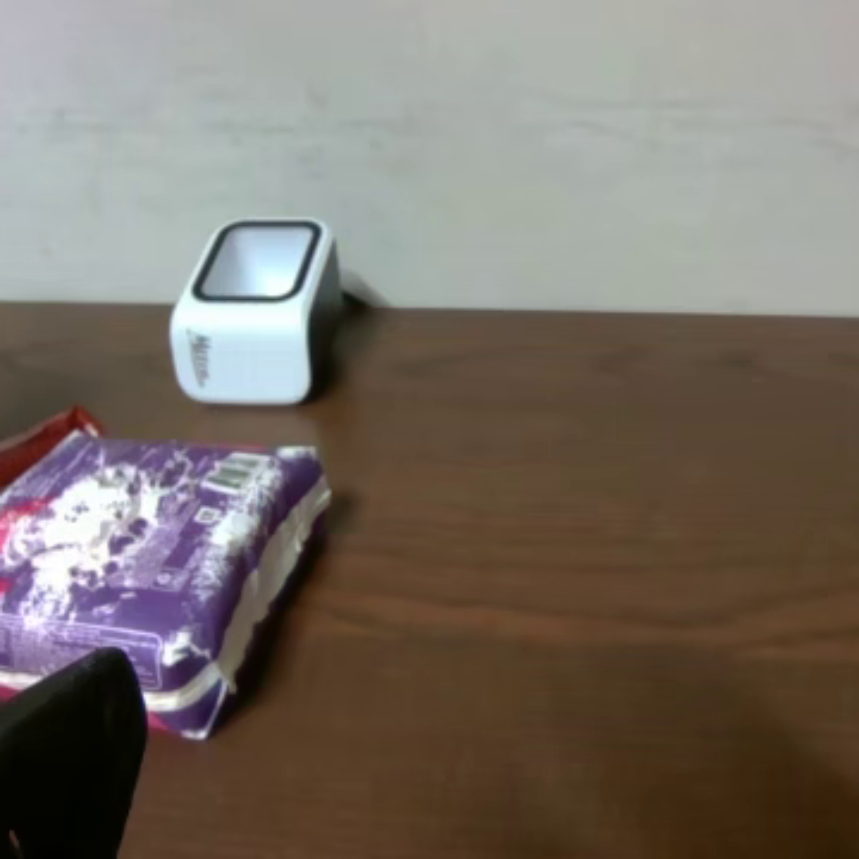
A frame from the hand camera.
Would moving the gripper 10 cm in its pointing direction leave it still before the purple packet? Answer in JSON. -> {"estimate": true}
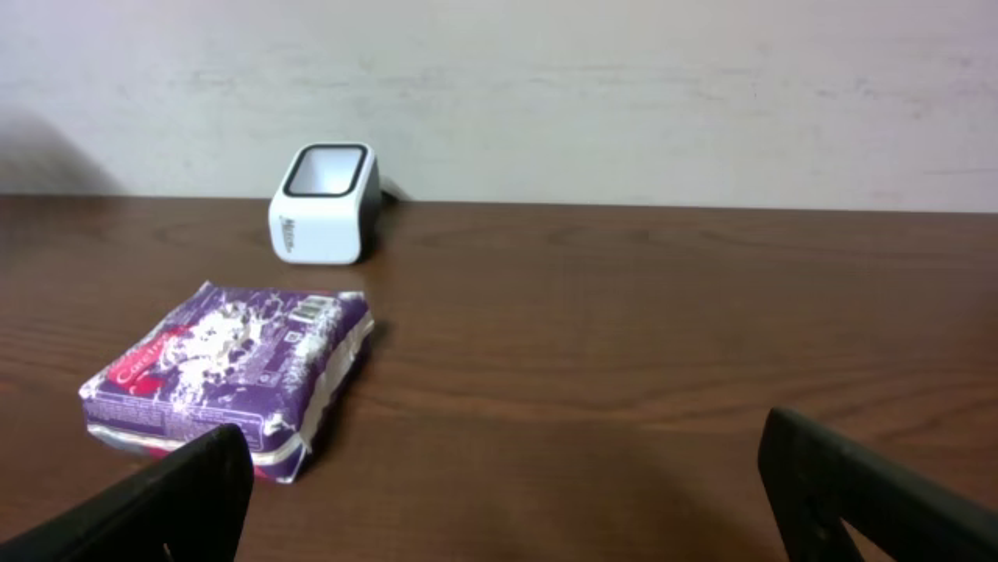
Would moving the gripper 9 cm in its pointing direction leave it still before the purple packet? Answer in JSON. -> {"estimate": true}
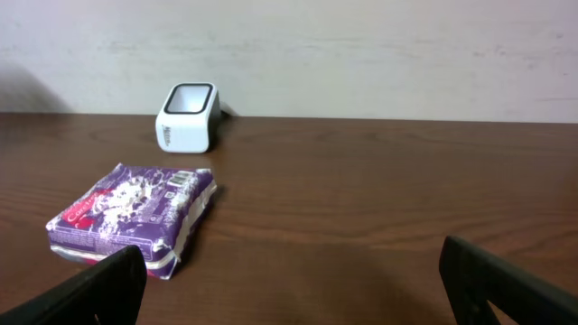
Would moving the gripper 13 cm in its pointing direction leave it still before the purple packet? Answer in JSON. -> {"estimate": true}
